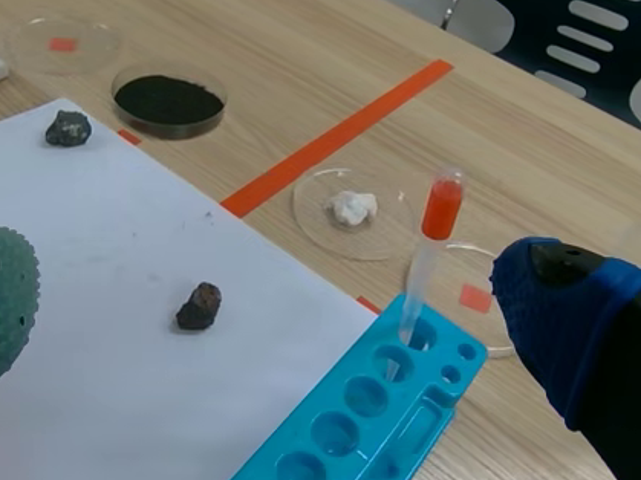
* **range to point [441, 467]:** 30.9 cm
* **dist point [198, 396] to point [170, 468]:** 4.0 cm
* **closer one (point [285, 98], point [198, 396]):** point [198, 396]
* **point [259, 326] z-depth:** 34.7 cm
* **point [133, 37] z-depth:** 53.3 cm
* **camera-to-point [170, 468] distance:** 28.2 cm
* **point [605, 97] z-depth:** 122.2 cm
